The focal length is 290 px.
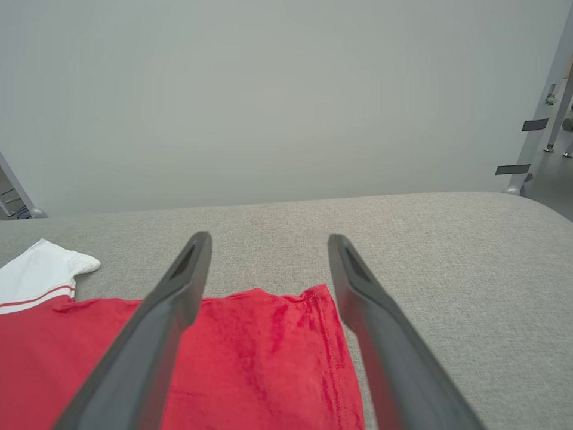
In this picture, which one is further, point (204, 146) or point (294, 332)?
point (204, 146)

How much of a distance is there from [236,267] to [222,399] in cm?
13.5

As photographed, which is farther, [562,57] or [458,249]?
[562,57]

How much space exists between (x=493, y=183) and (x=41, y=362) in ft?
2.651

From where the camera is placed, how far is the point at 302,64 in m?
0.530

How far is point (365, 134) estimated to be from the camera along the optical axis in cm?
60.2

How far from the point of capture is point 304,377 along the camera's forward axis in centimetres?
21.6

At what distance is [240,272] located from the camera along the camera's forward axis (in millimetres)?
311

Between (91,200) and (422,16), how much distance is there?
2.692 feet

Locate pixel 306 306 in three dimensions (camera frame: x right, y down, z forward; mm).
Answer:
(18, 82, 266)

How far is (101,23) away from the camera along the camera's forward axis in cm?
49.0

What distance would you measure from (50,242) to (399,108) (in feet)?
2.071

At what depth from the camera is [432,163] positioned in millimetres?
635

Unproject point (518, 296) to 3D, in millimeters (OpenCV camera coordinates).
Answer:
(207, 73, 275)

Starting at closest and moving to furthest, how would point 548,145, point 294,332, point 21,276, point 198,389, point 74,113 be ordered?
point 198,389 < point 294,332 < point 21,276 < point 74,113 < point 548,145

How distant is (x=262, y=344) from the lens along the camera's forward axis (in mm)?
235

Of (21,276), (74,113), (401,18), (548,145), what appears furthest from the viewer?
(548,145)

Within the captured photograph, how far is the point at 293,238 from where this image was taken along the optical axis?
359mm

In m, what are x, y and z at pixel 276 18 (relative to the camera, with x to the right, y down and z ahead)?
(-0.016, -0.332, 0.488)

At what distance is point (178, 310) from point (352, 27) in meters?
0.558

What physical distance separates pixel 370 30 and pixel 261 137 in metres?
0.267

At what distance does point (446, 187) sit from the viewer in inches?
26.25

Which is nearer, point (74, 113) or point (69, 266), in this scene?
point (69, 266)
